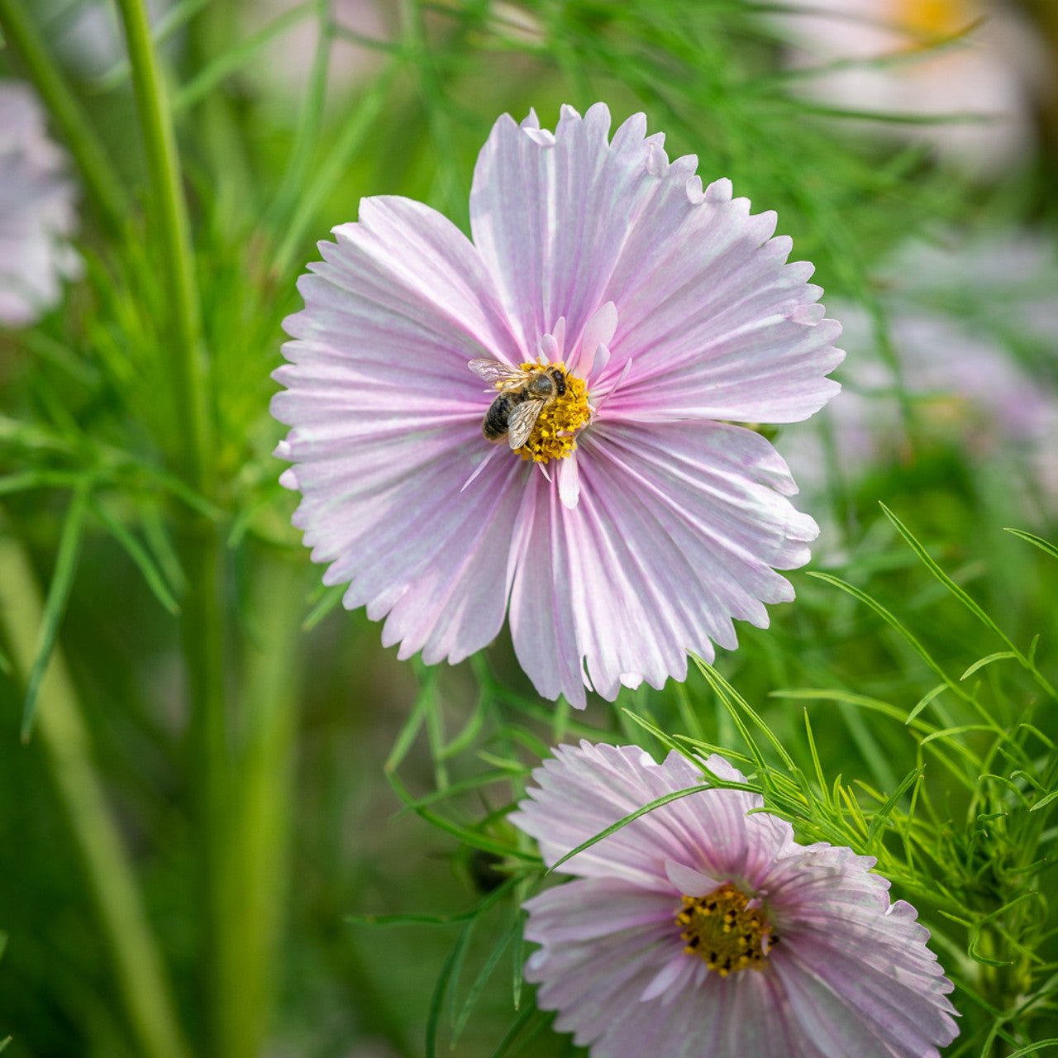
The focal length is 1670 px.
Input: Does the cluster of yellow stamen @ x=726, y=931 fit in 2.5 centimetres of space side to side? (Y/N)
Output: Y
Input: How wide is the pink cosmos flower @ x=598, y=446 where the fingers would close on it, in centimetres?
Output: 6.8 centimetres
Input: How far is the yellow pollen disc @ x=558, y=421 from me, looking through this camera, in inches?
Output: 8.2 inches
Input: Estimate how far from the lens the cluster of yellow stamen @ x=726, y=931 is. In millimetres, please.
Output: 209 millimetres
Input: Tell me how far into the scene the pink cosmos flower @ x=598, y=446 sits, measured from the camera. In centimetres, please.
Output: 21.1 centimetres
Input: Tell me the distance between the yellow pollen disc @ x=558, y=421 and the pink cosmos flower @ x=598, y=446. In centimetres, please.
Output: 0.6 centimetres
